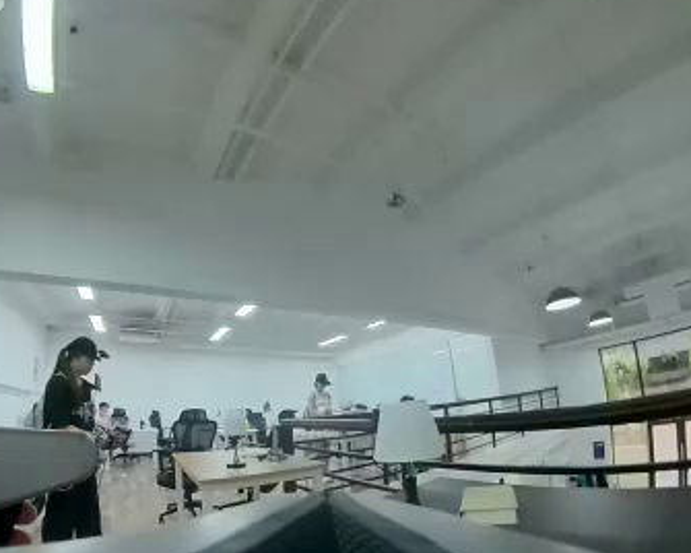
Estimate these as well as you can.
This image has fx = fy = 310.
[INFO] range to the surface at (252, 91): 7.5 ft
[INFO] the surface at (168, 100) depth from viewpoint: 7.4 ft
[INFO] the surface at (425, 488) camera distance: 3.3 ft
